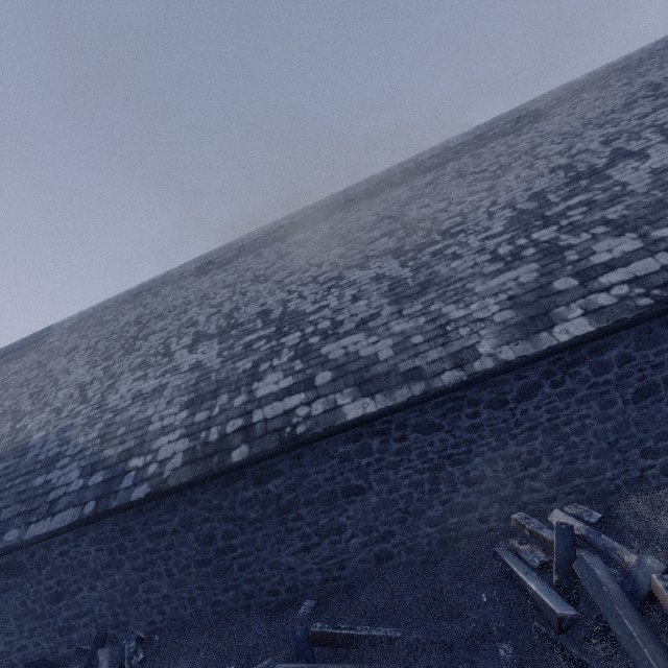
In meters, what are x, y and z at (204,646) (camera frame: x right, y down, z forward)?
(-2.11, 5.07, 5.42)

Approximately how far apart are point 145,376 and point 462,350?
7.60 m

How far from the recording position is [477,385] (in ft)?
17.5

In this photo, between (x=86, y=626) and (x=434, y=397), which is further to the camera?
(x=86, y=626)

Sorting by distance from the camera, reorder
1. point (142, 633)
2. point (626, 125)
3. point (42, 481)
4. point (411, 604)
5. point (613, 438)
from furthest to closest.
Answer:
point (626, 125)
point (42, 481)
point (142, 633)
point (613, 438)
point (411, 604)

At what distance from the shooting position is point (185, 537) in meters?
6.06

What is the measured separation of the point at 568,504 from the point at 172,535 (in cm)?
672

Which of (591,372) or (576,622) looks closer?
(576,622)

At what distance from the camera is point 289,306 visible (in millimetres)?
8383

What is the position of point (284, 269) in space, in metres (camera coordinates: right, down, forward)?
(-1.47, -1.90, 9.90)

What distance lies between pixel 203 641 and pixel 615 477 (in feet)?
23.4

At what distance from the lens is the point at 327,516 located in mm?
5699

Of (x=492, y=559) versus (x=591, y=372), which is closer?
(x=492, y=559)

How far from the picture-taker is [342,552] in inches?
224

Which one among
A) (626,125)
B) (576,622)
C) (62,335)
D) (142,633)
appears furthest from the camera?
(62,335)

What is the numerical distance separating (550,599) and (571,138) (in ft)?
33.8

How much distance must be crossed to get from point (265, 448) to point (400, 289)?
4.20 meters

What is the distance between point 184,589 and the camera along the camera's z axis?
20.0 feet

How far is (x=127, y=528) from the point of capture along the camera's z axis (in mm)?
6211

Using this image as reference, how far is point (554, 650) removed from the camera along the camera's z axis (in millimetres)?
3312

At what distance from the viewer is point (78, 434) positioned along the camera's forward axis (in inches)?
311

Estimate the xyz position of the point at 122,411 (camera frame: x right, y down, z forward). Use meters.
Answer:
(-4.98, 1.83, 7.86)

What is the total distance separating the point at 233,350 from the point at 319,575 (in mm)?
4855
